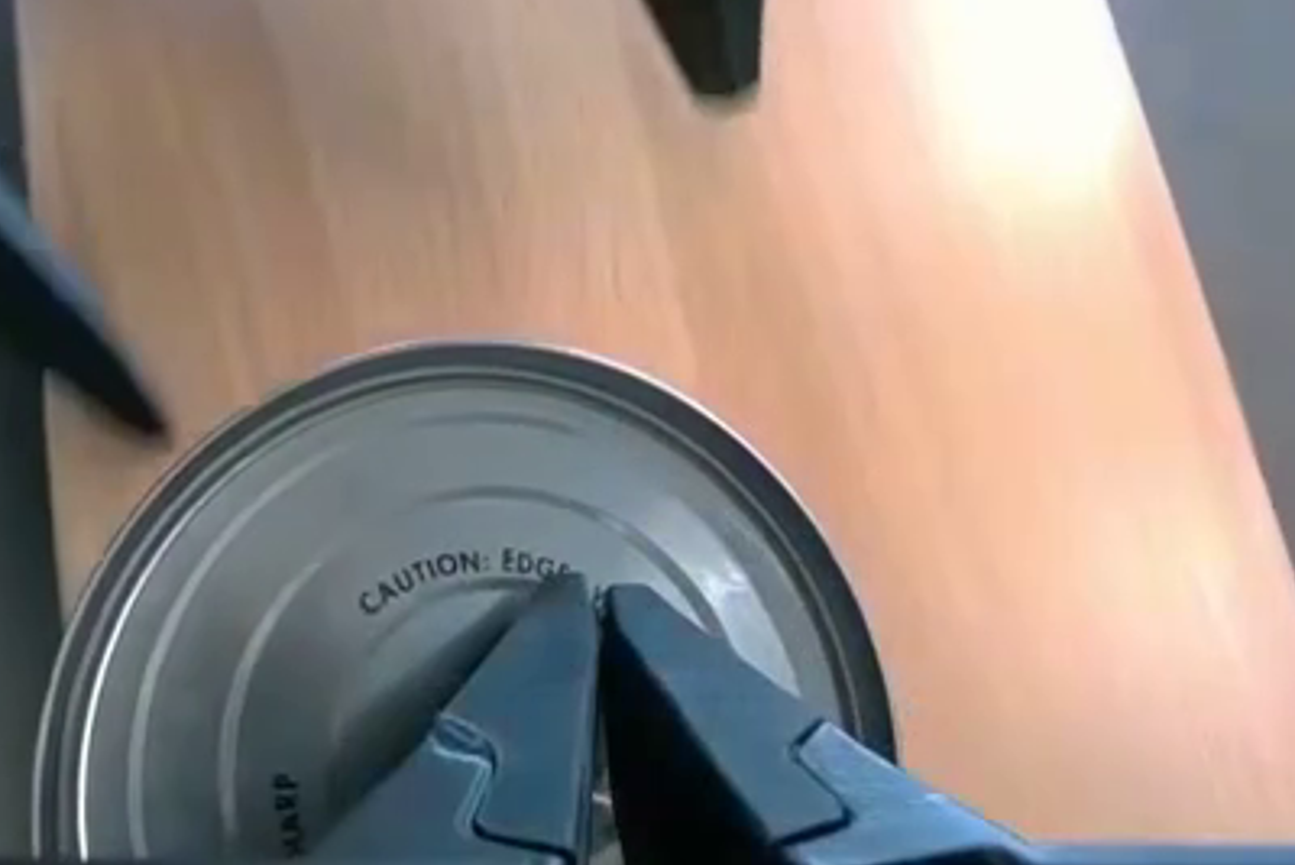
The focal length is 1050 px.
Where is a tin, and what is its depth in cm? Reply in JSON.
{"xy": [448, 471], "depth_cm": 10.8}
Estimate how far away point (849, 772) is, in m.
0.067
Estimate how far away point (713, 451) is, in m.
0.112
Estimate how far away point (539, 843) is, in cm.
5.9
